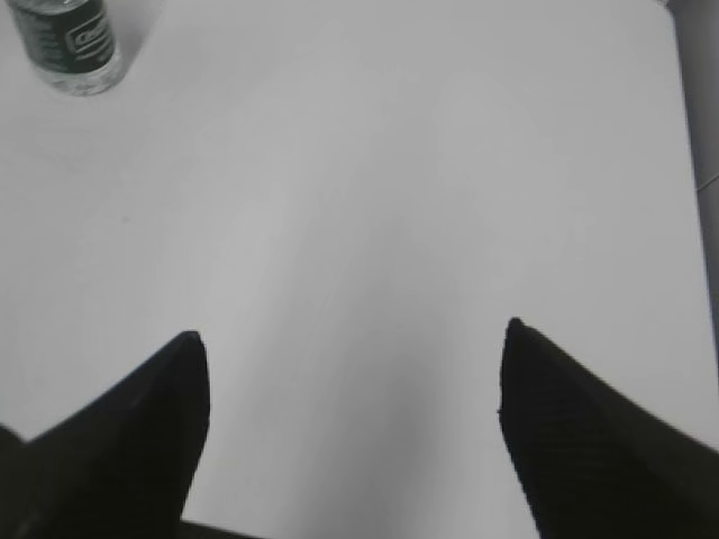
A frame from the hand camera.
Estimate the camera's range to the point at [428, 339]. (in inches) Around 14.4 inches
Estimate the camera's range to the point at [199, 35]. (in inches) Around 17.5 inches
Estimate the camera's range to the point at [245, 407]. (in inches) Around 12.7 inches
